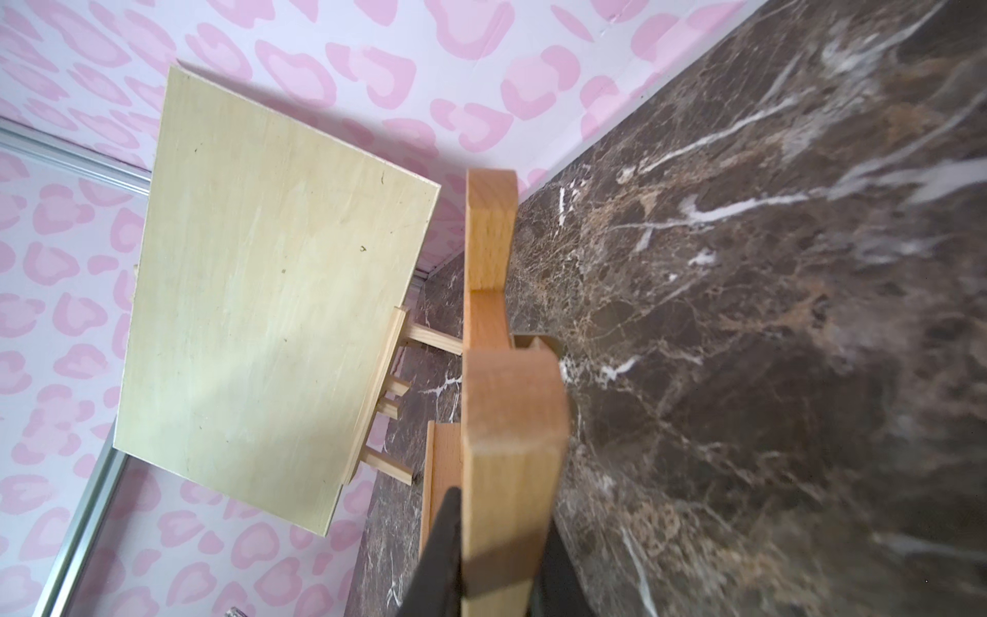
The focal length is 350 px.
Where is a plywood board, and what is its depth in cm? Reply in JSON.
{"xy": [286, 225], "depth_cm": 37.3}
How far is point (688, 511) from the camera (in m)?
0.14
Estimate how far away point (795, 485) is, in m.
0.12
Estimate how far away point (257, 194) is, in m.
0.37
